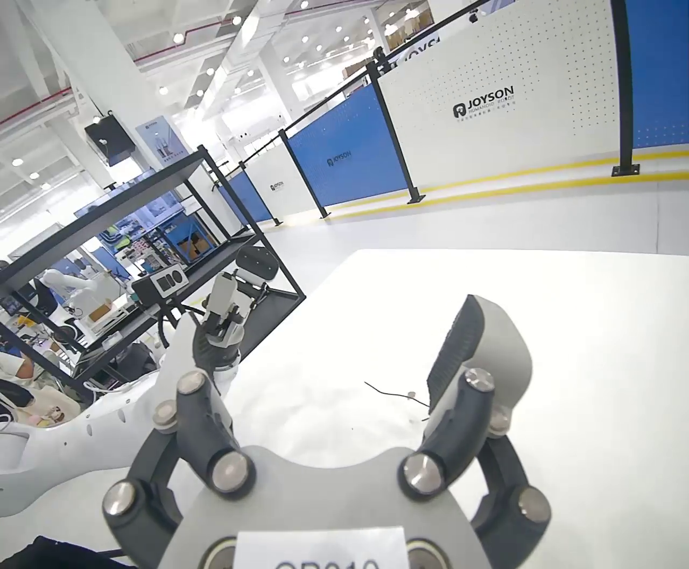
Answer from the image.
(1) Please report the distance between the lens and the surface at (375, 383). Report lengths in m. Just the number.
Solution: 0.410
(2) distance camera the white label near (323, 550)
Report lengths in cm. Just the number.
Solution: 4.6
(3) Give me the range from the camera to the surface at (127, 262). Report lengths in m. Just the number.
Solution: 2.550
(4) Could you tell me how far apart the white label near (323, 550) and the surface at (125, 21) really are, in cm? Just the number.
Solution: 479.9
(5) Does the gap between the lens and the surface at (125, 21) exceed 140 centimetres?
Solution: Yes.
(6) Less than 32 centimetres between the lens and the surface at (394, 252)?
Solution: No.
